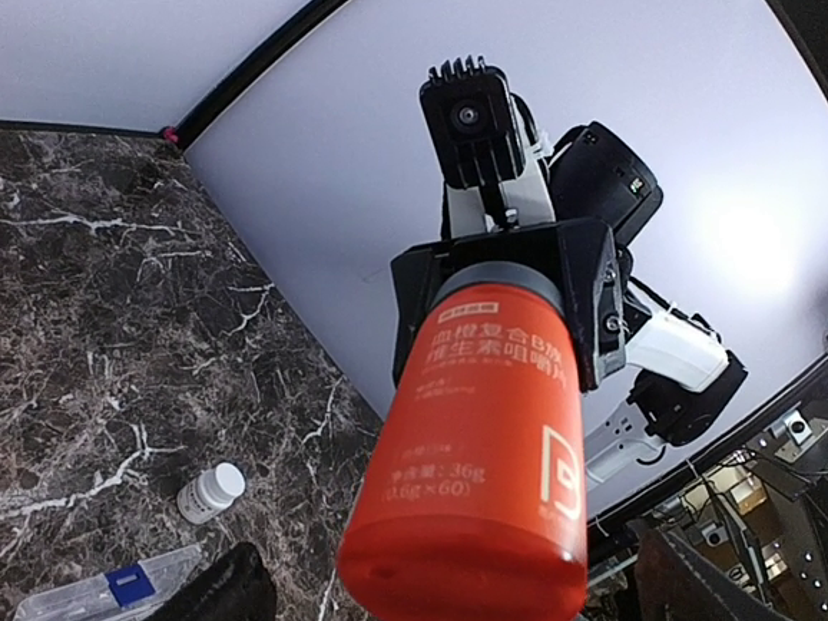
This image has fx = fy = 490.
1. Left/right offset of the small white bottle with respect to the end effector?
Left by 18.7 cm.
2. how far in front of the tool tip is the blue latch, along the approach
~5.5 cm.
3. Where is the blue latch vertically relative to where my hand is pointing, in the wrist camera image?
Down by 12.3 cm.
